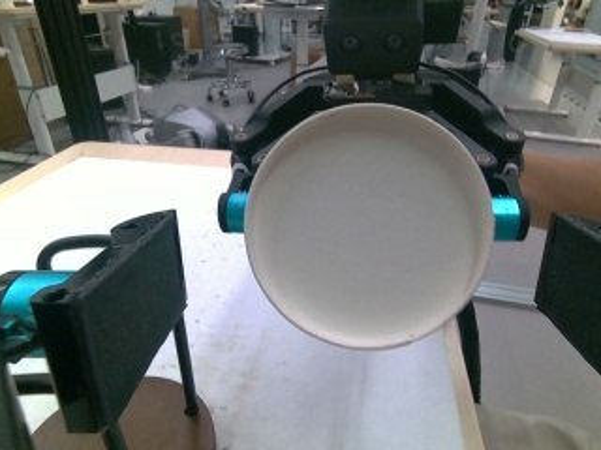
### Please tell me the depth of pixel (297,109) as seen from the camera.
Roughly 186 mm from the viewpoint.

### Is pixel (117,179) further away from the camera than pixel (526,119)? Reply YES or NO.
NO

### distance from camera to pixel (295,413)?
263 mm.

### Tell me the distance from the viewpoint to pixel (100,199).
Somewhere near 514 mm.

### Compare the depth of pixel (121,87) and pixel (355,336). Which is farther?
Pixel (121,87) is the more distant one.

